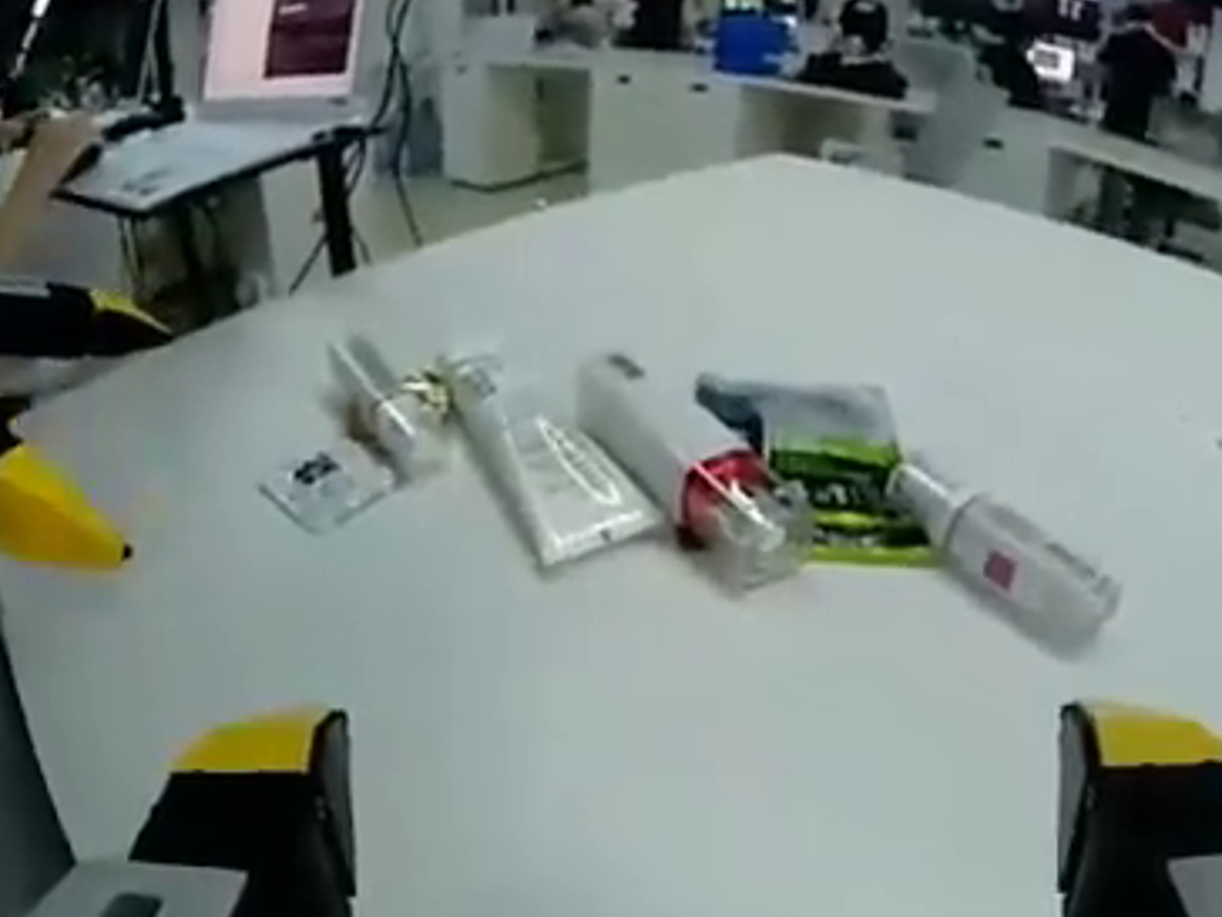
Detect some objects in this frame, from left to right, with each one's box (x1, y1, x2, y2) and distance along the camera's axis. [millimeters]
white desk: [57, 114, 356, 296], 465 mm
small clear bottle: [329, 336, 446, 480], 353 mm
white tube: [443, 353, 665, 568], 322 mm
white desk: [443, 47, 937, 191], 2748 mm
white tube: [581, 353, 812, 591], 306 mm
green snack packet: [695, 376, 933, 564], 393 mm
clear plastic bottle: [893, 457, 1121, 655], 267 mm

